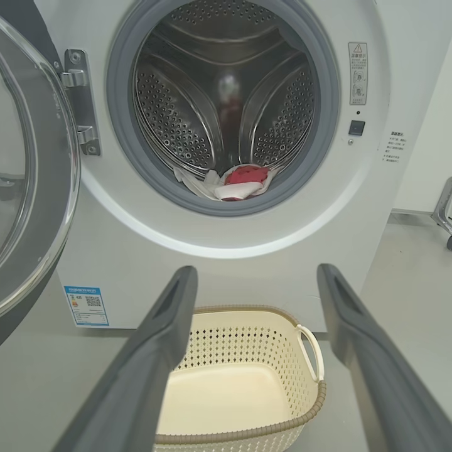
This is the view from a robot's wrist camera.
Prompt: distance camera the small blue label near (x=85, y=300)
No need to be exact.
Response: 58 cm.

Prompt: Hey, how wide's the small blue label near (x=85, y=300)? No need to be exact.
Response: 7 cm.

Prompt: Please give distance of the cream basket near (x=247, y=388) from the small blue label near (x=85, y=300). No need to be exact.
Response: 35 cm.

